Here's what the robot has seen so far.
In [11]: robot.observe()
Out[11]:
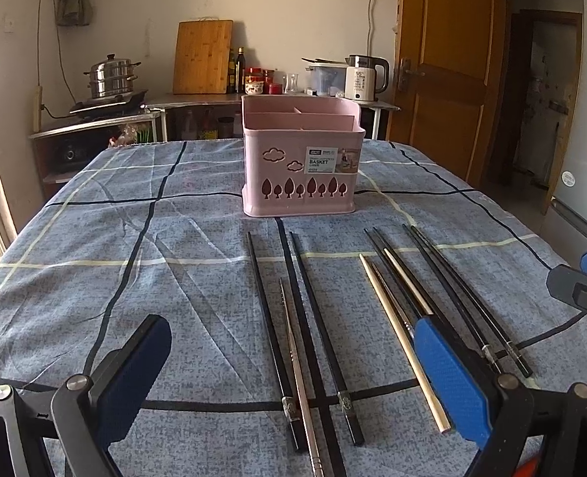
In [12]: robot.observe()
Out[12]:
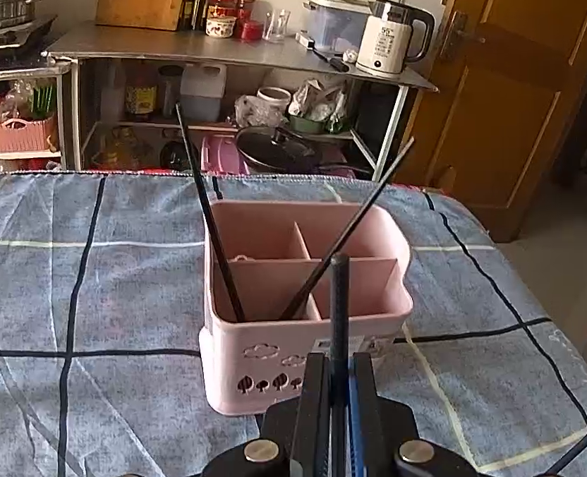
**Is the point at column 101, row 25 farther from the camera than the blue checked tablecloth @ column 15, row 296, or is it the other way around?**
point at column 101, row 25

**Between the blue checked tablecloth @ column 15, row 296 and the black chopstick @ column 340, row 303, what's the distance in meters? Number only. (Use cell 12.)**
0.391

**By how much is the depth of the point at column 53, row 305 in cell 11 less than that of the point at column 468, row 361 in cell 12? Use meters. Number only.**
0.198

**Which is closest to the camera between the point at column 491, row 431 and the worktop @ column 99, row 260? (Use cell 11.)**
point at column 491, row 431

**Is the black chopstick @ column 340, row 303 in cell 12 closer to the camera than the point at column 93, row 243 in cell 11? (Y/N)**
Y

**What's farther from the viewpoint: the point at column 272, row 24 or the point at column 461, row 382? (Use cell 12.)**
point at column 272, row 24

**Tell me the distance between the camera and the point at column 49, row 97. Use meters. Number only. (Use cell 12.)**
1.103

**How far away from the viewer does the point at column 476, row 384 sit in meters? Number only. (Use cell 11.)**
0.063

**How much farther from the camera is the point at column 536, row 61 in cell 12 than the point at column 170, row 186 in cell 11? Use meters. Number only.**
0.966

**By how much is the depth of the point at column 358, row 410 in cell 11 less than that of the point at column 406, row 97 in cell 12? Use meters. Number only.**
1.277

